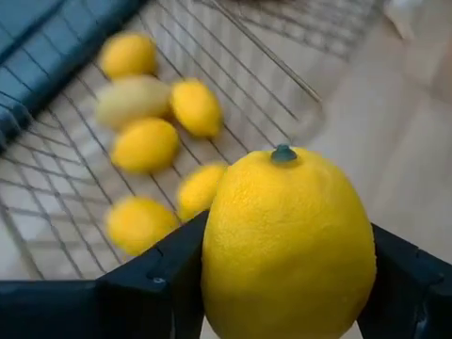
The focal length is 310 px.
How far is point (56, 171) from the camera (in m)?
0.34
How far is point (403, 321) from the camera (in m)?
0.07
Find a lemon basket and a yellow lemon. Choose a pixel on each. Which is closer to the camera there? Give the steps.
Lemon basket: pixel (27, 141), depth ~ 36.0 cm
Yellow lemon: pixel (147, 142), depth ~ 30.0 cm
Comparison: 30.0 < 36.0
Closer to the camera: yellow lemon
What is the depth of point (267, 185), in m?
0.07
